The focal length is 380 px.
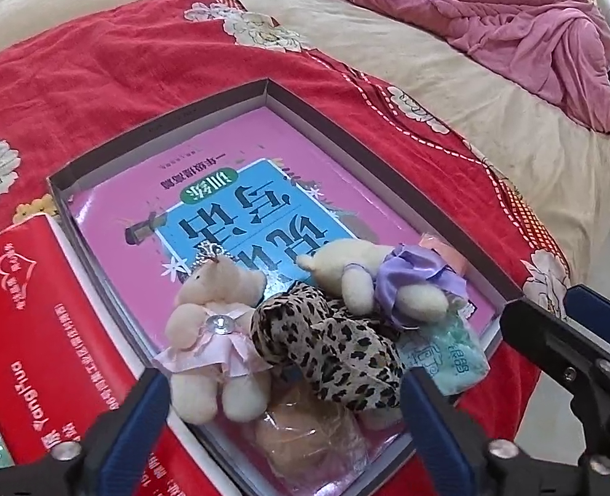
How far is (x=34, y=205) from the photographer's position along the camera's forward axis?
10.18 inches

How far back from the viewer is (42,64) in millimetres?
367

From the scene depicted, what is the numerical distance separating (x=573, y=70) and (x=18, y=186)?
2.818 ft

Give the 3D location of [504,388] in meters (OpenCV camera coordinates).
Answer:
(0.150, 0.101, 0.238)

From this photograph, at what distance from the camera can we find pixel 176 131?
12.08 inches

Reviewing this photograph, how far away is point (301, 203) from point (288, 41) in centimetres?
29.2

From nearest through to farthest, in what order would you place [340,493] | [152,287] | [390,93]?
[340,493] < [152,287] < [390,93]

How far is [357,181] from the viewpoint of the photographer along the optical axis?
1.050 ft

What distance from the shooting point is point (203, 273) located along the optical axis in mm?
207

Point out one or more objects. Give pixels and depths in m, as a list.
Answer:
- purple dress (412,271): 0.191 m
- shallow grey cardboard tray (163,132): 0.299 m
- red floral blanket (58,83): 0.353 m
- pink dress (215,329): 0.186 m

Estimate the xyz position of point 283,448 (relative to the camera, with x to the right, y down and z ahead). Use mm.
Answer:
(-10, 95, 161)

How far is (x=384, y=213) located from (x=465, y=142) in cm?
15.2

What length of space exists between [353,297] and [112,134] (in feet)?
0.905

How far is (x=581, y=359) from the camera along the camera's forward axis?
99 millimetres

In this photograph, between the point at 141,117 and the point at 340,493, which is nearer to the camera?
the point at 340,493

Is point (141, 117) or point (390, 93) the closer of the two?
point (141, 117)

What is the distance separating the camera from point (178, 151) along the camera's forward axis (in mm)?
305

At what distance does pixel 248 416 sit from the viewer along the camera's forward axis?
163 mm
